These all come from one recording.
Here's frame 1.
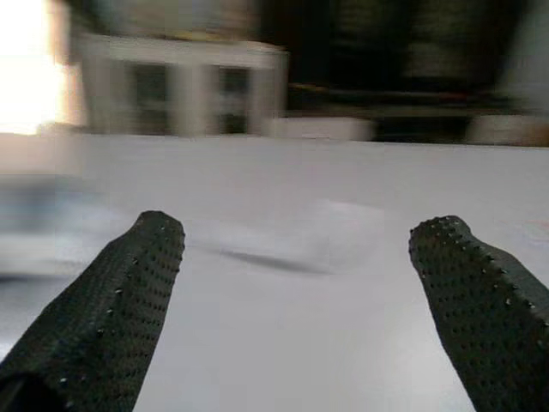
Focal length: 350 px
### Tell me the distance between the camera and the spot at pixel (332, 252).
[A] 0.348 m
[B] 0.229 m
A

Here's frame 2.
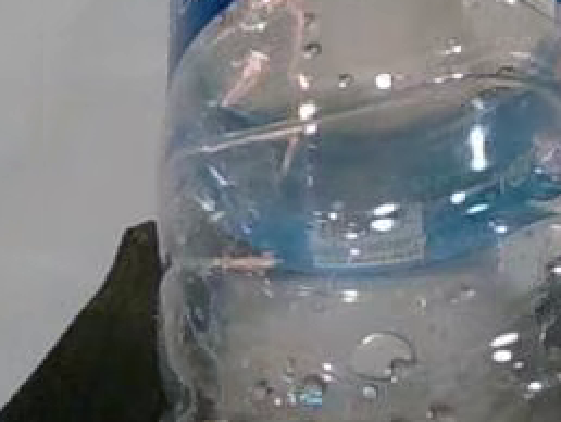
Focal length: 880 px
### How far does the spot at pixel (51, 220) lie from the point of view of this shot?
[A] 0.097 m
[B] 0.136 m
B

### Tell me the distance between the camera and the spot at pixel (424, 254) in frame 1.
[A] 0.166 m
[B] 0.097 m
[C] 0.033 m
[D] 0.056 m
B

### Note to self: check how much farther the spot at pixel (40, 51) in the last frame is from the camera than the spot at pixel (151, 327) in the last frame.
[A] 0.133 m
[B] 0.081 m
B

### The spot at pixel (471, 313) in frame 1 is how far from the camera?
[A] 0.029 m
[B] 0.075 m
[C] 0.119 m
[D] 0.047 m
B

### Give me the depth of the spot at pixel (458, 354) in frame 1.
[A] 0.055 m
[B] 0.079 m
B

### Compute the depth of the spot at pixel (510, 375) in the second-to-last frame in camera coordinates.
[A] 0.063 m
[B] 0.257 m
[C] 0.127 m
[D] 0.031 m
A

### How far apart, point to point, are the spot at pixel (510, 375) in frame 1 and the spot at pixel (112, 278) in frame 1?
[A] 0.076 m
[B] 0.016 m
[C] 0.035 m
A

